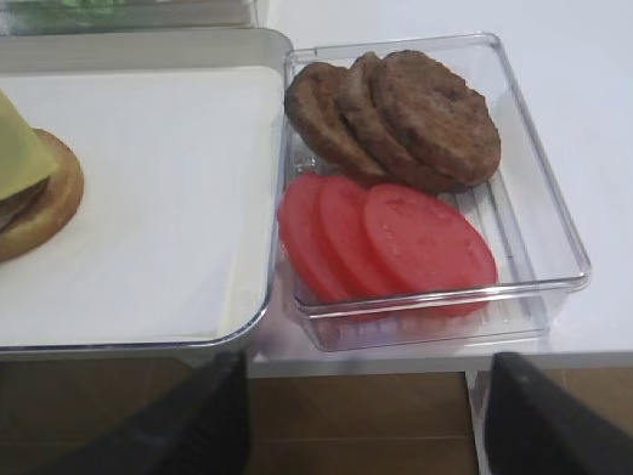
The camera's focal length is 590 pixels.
* **gripper advance to level with the cheese slice:** 8.6 inches.
* **sideways alignment to the cheese slice:** Left 7.4 inches.
